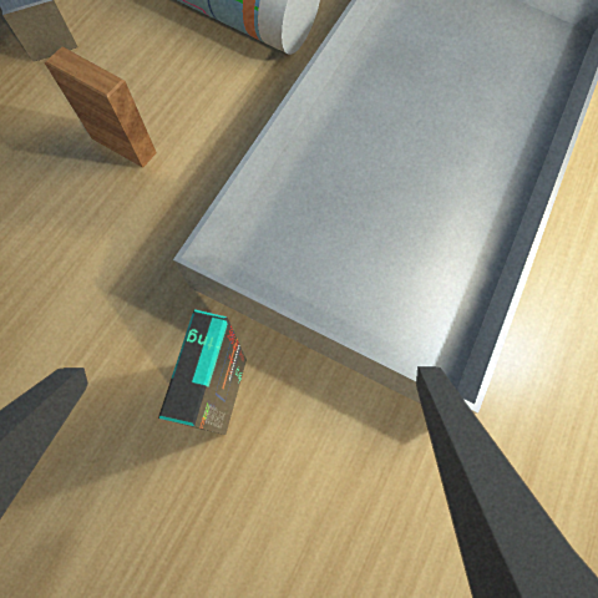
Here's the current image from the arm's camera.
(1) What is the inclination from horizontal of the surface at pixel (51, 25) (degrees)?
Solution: 90
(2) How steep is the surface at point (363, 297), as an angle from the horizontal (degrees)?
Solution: 0
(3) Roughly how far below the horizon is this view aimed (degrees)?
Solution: 71
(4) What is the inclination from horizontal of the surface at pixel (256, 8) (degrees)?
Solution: 70
